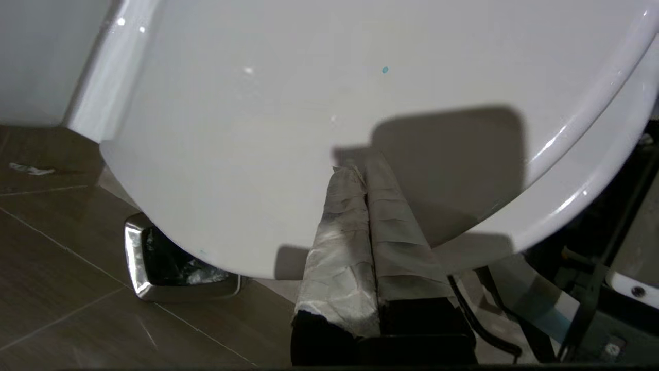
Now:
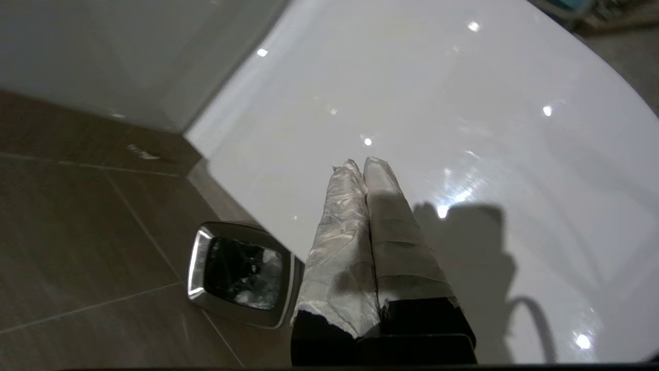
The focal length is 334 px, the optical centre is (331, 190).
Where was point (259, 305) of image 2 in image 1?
[213, 278]
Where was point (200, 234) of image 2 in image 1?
[127, 231]
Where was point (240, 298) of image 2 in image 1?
[192, 279]
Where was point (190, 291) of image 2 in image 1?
[137, 290]
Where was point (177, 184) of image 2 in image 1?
[88, 195]
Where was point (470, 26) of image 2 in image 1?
out of view
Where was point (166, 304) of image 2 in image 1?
[115, 310]
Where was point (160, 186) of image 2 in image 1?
[67, 201]
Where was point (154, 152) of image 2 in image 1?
[45, 166]
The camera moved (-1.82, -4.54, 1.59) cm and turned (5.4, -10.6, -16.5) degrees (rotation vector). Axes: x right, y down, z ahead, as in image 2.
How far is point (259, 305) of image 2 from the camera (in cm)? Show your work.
In image 1: (213, 278)
Lens distortion: small
With the camera's turn undone = (213, 278) rotated by (-5.4, 10.6, 16.5) degrees = (253, 279)
Shift in y = 279 - 305 = -26 px
Pixels from centre = 279 - 190 = 89 px
Depth = (focal length · move down - pixels from centre · move ahead) / shift = (334 · (-4.54) - 89 · 1.59) / (-26) = (-1516.36 - 141.51) / (-26) = -1657.87 / (-26) = 63.8 cm
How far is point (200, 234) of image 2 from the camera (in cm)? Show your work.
In image 1: (127, 231)
Lens distortion: small
With the camera's turn undone = (127, 231) rotated by (-5.4, 10.6, 16.5) degrees = (195, 211)
Shift in y = 211 - 234 = -23 px
Pixels from centre = 211 - 190 = 21 px
Depth = (focal length · move down - pixels from centre · move ahead) / shift = (334 · (-4.54) - 21 · 1.59) / (-23) = (-1516.36 - 33.39) / (-23) = -1549.75 / (-23) = 67.4 cm
